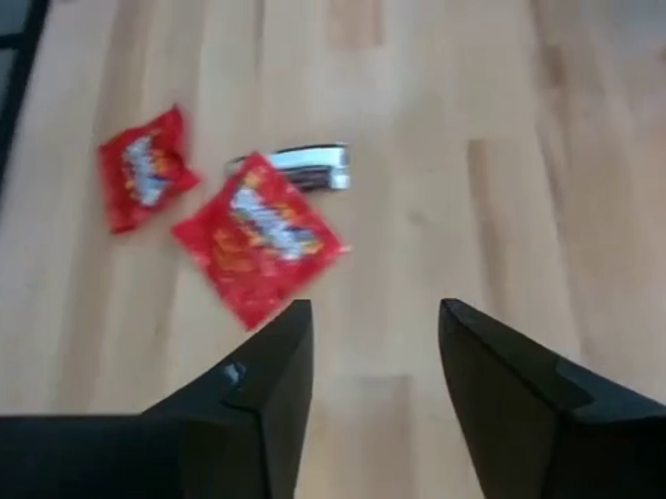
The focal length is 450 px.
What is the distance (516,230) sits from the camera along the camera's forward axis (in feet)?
0.81

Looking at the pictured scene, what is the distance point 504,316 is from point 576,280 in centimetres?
4.2

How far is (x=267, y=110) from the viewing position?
0.987 feet

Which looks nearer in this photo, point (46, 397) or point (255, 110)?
point (46, 397)

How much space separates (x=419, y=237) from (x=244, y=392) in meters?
0.20

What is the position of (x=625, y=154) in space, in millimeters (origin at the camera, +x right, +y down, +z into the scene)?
(165, -54, 249)

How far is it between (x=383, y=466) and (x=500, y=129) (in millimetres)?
199

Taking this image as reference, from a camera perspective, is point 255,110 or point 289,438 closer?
point 289,438

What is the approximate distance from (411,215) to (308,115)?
0.319 ft

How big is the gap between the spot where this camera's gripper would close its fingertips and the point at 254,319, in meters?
0.16

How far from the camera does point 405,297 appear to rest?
9.64 inches

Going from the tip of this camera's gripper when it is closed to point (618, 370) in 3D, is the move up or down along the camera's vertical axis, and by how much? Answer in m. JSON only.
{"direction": "down", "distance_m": 0.041}

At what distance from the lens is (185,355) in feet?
0.84

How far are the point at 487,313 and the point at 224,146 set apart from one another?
0.635 feet

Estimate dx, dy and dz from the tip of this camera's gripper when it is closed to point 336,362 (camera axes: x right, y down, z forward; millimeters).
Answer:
(-11, 42, 131)

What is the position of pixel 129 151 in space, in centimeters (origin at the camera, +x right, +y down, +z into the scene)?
(-13.3, -6.4, 29.8)

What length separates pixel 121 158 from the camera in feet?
0.97

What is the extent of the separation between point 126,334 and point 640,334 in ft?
0.91

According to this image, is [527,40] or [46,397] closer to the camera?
[46,397]

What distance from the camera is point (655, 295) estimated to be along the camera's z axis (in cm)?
22.3

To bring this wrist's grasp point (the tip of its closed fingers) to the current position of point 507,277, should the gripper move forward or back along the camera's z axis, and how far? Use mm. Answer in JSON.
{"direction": "forward", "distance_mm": 130}

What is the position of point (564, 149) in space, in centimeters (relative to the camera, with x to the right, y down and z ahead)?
(13.4, -5.8, 25.7)

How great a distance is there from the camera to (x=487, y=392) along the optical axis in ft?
0.27

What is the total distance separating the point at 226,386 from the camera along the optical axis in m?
0.06

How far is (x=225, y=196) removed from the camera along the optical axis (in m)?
0.28

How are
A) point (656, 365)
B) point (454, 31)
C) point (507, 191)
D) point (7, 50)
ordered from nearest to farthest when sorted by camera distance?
point (656, 365) → point (507, 191) → point (454, 31) → point (7, 50)

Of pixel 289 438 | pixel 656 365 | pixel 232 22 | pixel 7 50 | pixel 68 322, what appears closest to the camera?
pixel 289 438
